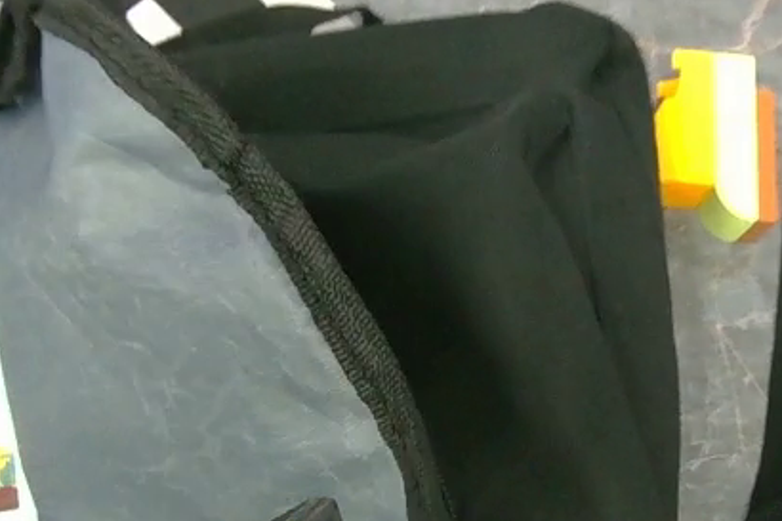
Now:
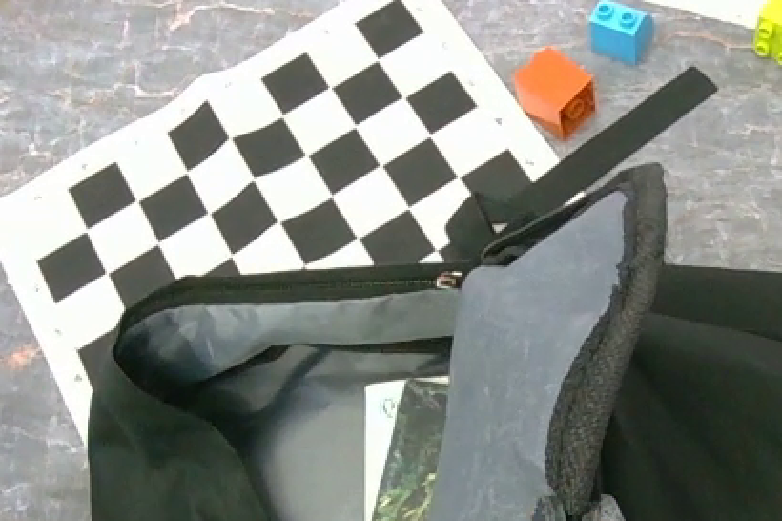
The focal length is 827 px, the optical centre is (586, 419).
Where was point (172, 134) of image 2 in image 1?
out of view
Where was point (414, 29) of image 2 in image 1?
out of view
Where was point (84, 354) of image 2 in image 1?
out of view
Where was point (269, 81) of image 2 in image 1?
out of view
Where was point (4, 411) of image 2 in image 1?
out of view
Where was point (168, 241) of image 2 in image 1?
out of view
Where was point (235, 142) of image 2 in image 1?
out of view
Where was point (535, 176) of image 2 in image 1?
out of view
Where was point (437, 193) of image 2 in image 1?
out of view
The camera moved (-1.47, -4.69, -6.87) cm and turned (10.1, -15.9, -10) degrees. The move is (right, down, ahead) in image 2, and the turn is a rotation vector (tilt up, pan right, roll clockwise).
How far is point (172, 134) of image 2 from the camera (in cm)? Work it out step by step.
In image 1: out of view, so can't triangulate
Depth by eye ≈ 55.0 cm
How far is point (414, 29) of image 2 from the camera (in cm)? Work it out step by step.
In image 1: out of view, so can't triangulate
Depth by eye ≈ 55.9 cm
